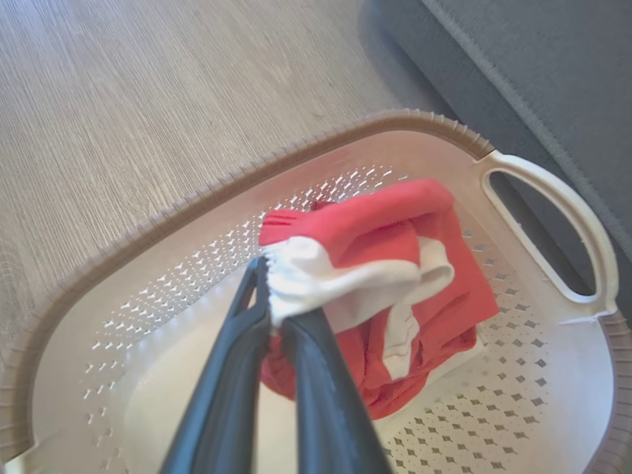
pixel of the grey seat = (590, 98)
